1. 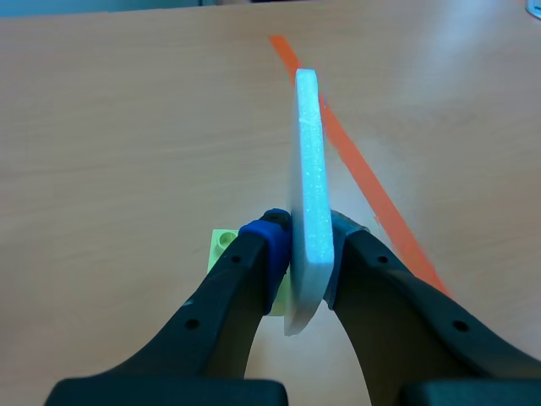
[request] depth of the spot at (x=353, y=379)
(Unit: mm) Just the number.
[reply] 196
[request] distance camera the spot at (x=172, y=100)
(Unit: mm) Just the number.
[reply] 334
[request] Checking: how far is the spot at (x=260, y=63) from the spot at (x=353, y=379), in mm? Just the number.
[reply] 336
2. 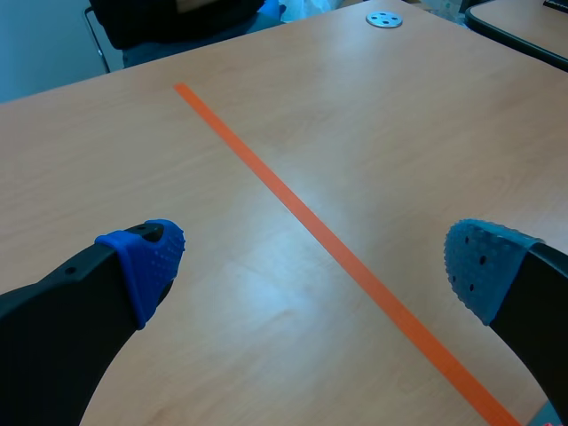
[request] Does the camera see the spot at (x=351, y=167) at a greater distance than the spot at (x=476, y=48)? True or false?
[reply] False
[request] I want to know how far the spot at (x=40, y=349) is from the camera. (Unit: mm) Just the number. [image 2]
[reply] 67
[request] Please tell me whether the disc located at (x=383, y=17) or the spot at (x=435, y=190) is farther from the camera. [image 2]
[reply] disc located at (x=383, y=17)
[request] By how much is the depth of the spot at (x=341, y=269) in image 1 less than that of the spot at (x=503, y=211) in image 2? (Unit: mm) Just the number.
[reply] 303
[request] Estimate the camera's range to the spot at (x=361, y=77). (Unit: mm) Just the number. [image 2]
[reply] 587
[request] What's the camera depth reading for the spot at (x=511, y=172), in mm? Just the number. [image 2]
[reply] 450
